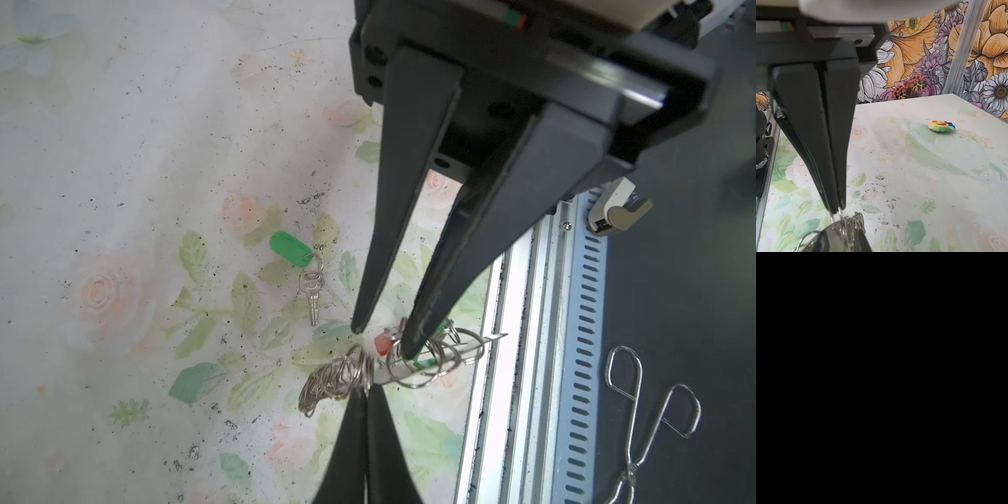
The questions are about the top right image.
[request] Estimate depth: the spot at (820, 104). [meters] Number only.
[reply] 0.085
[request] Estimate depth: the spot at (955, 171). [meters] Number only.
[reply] 0.447
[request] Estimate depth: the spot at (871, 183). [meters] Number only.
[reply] 0.379
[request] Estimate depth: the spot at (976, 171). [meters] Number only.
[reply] 0.453
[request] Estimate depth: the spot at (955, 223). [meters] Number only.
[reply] 0.336
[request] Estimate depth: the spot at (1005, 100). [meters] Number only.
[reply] 0.708
